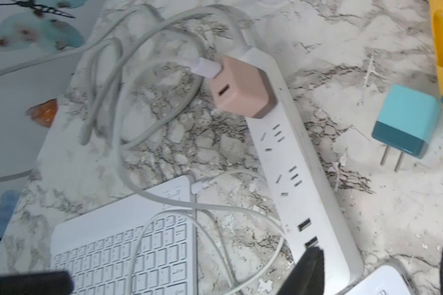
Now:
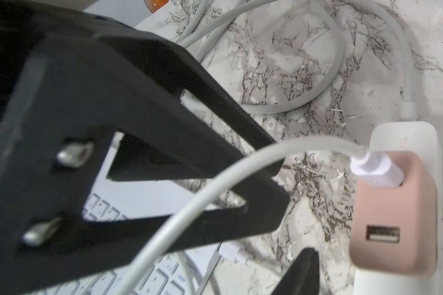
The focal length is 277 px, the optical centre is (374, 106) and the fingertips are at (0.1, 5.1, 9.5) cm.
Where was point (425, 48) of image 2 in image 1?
[247, 13]
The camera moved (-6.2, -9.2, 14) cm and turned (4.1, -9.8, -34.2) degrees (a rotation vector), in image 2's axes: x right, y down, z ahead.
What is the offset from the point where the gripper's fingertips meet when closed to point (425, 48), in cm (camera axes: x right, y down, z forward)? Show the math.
Match in image 1: (247, 13)
Lens distortion: small, but non-square pixels can throw off triangulation
Depth ~ 22.2 cm
Right of the camera ~ 4.1 cm
Down from the camera ~ -4.4 cm
From the fingertips = (right, down, depth) - fingertips = (4.1, -4.4, 22.2) - (0.1, 5.1, 9.5) = (4.0, -9.5, 12.7) cm
Between the fingers? no
